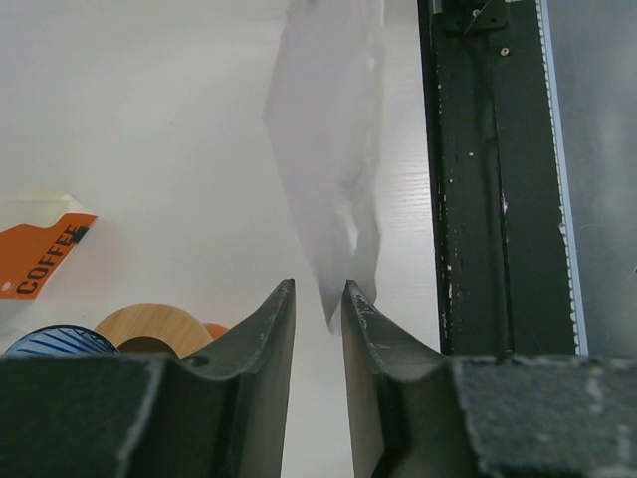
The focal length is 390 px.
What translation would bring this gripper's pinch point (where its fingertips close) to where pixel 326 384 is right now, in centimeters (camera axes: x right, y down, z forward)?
(0.7, 13.0, 25.2)

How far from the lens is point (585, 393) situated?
32 millimetres

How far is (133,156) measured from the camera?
1.604ft

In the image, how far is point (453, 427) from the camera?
1.34 inches

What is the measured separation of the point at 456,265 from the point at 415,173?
0.111m

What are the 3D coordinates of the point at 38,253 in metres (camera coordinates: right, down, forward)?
(-0.318, 0.013, 0.431)

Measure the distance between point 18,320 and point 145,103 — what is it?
31.1 centimetres

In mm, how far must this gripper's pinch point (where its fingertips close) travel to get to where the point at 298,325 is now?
279

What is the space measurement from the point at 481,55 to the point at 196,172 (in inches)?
14.32

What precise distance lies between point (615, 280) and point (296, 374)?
33.7 centimetres

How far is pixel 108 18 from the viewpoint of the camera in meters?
0.539

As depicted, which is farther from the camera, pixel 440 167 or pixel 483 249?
pixel 440 167

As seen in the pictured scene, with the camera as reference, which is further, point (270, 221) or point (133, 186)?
point (133, 186)

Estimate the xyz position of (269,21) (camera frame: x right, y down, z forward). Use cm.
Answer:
(-6.9, -28.6, 50.1)

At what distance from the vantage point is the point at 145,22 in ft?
1.734

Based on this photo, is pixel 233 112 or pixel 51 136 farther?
pixel 51 136

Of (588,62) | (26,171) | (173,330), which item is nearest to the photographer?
(173,330)

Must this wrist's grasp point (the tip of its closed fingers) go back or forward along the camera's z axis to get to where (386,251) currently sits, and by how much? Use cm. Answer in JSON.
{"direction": "forward", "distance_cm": 27.2}

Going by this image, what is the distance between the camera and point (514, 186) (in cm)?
41.3

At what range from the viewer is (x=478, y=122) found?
0.434m

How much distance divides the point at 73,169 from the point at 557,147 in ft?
1.911

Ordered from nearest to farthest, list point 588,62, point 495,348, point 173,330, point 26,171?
point 173,330
point 495,348
point 588,62
point 26,171

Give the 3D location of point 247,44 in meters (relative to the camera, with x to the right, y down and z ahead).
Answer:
(-0.096, -0.255, 0.498)

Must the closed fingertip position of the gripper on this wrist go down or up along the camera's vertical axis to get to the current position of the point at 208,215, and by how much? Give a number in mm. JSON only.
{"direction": "up", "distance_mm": 49}

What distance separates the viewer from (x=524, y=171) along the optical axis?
414 millimetres

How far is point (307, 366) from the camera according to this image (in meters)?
0.408

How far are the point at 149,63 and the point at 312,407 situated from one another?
0.478 m
